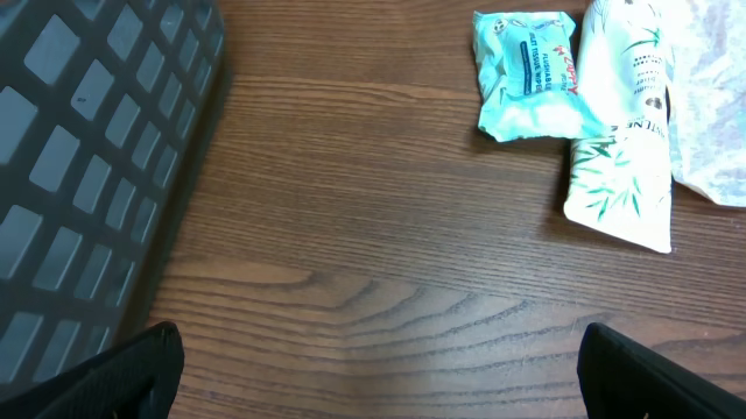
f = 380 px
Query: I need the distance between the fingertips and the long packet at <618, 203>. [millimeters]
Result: 199 mm
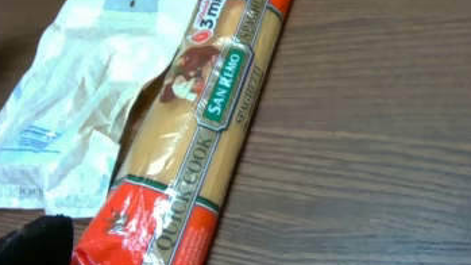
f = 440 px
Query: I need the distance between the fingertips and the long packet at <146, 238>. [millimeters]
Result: 197 mm
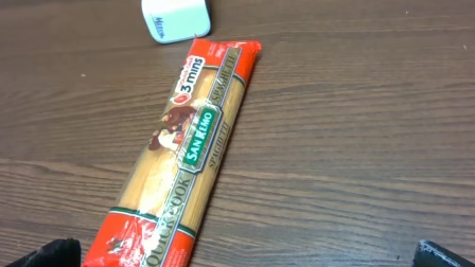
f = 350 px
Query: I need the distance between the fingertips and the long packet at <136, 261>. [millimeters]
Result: 198 mm
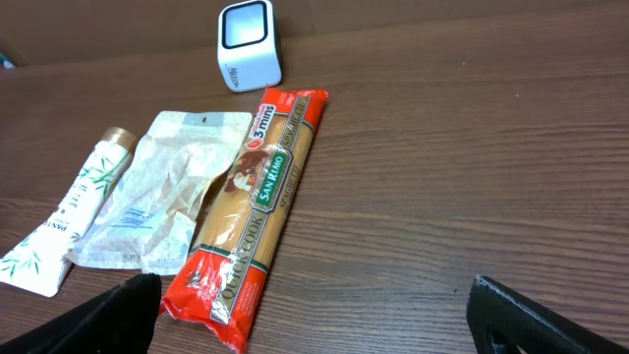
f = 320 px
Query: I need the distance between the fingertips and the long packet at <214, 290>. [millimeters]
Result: 197 mm
